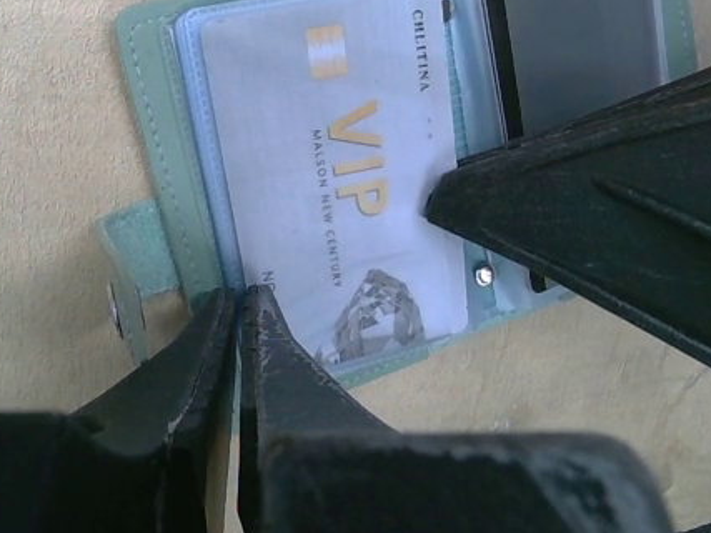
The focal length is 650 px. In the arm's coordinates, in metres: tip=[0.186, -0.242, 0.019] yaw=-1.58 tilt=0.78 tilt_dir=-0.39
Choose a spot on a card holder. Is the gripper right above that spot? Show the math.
Card holder: pixel (162, 245)
Going straight down, the gripper lands at: (231, 292)
Offset right in the picture: about -0.017 m
Offset up in the picture: about 0.014 m
Picture right, in the arm's axes = (cos(yaw), sin(yaw)) = (cos(-1.58), sin(-1.58)) = (-0.009, -1.000)
Picture up, in the arm's axes = (-sin(yaw), cos(yaw)) = (1.000, -0.009)
Move = offset right * picture right + offset up * picture up = -0.017 * (-0.009, -1.000) + 0.014 * (1.000, -0.009) = (0.014, 0.017) m
Goal = tip + move = (0.186, -0.242) + (0.014, 0.017) = (0.200, -0.225) m
Distance to move = sqrt(0.014^2 + 0.017^2) = 0.022 m
Lined up (within 0.02 m)? 0.022 >= 0.02, so no
